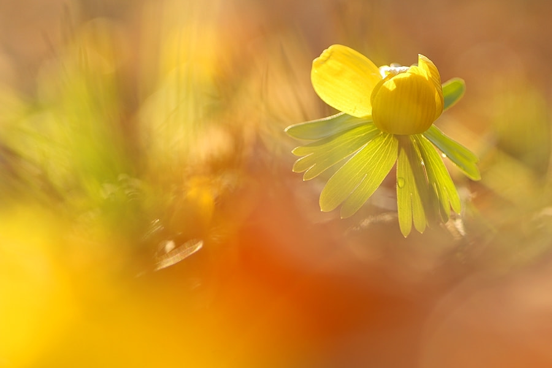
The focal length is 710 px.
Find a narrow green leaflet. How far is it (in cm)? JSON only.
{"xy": [410, 188], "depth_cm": 14.8}
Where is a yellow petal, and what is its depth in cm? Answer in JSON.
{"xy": [345, 80], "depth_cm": 14.4}
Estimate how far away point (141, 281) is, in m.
0.154
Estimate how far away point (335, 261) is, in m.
0.173
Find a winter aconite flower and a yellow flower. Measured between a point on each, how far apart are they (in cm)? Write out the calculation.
Winter aconite flower: at (383, 137), depth ≈ 15.0 cm
Yellow flower: at (379, 90), depth ≈ 13.9 cm
Gap in the image plane ≈ 0.9 cm
Depth gap = 15.0 - 13.9 = 1.1 cm
Straight-line distance = sqrt(gap in the image plane^2 + depth gap^2) = sqrt(0.9^2 + 1.1^2) = 1.4 cm
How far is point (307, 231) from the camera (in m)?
0.177
